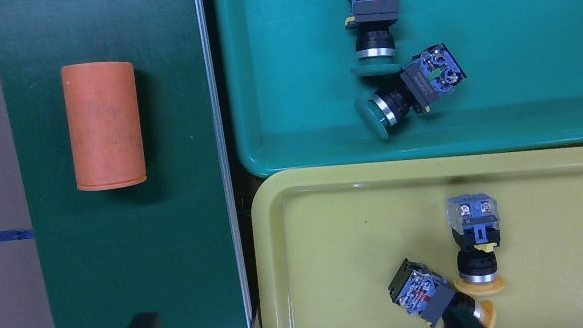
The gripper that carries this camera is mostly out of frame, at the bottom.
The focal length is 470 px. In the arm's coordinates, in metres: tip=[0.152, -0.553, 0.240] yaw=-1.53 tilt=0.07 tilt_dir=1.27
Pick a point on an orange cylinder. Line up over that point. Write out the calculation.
Orange cylinder: pixel (99, 89)
Where the gripper would land: (299, 197)
Error right in the image ≈ -0.124 m
Error up in the image ≈ 0.089 m
Image right, in the arm's axes = (cos(yaw), sin(yaw)) = (cos(-1.53), sin(-1.53)) = (0.041, -0.999)
Image up, in the arm's axes = (-sin(yaw), cos(yaw)) = (0.999, 0.041)
Move = error right × image right + error up × image up = -0.124 × (0.041, -0.999) + 0.089 × (0.999, 0.041) = (0.084, 0.128) m
Goal = tip + move = (0.152, -0.553) + (0.084, 0.128) = (0.236, -0.425) m
Distance to move = √(0.084² + 0.128²) = 0.153 m
Lined up to begin with (within 0.02 m)? 0.153 ≥ 0.02, so no
